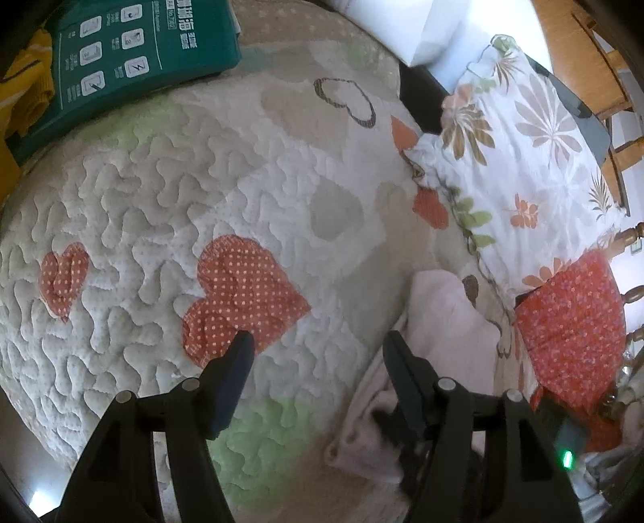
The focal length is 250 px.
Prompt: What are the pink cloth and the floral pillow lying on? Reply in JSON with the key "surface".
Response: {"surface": "a bed with a quilted, heart-patterned cover"}

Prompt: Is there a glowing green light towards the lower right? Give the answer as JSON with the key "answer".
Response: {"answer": "yes"}

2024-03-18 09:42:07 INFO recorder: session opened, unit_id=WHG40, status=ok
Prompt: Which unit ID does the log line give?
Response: WHG40

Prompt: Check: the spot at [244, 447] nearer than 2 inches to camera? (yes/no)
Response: No.

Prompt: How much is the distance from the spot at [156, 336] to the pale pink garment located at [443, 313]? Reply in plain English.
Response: The actual distance between the spot at [156, 336] and the pale pink garment located at [443, 313] is close to 11.1 inches.

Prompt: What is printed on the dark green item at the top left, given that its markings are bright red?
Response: White icons and text, not red.

